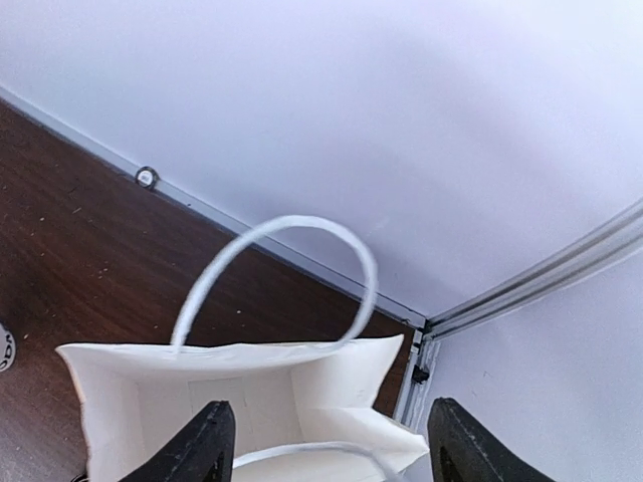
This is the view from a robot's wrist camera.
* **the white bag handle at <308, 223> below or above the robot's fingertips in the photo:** above
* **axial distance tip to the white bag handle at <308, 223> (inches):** 14.1
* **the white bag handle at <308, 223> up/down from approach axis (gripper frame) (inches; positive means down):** 3.0
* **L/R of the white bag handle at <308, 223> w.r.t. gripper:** left
